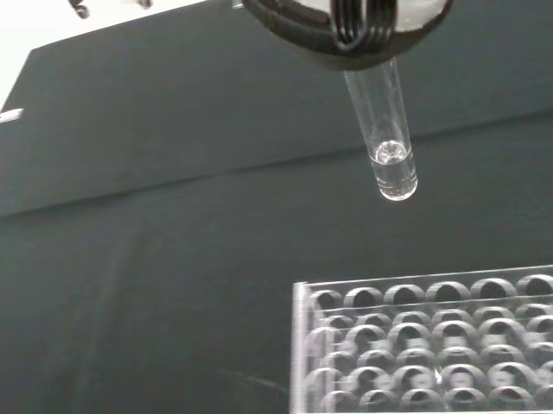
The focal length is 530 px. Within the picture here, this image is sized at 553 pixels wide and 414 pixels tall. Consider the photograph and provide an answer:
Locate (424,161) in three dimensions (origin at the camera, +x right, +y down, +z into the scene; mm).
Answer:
(123, -39, 446)

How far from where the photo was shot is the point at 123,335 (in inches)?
17.27

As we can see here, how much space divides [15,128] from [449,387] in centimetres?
61.2

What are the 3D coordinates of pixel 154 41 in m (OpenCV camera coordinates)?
(-0.168, -0.224, 0.716)

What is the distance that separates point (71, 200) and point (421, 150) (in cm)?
36.3

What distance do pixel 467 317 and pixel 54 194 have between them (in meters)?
0.443

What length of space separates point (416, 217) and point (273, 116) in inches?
7.92

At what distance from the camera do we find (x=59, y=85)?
2.376 ft

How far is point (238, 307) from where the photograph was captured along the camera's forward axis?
41.9 centimetres

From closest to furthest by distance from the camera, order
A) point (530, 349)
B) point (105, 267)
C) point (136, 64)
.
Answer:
point (530, 349) < point (105, 267) < point (136, 64)

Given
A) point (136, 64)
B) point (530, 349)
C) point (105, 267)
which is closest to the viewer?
point (530, 349)

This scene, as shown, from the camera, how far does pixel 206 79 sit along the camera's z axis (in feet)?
2.045

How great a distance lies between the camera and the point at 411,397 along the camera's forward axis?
33.9 cm

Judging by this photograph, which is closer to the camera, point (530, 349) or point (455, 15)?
point (530, 349)

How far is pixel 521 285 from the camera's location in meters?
0.359

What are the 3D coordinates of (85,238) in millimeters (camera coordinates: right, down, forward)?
(-191, 30, 524)

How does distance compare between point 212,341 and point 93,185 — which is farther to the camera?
point 93,185

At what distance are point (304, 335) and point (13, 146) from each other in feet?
1.580

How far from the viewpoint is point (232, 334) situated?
1.334ft

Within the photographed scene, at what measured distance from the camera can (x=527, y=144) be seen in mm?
422

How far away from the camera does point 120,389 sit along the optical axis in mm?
410

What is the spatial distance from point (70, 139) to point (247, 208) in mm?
284

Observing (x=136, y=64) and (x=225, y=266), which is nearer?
(x=225, y=266)
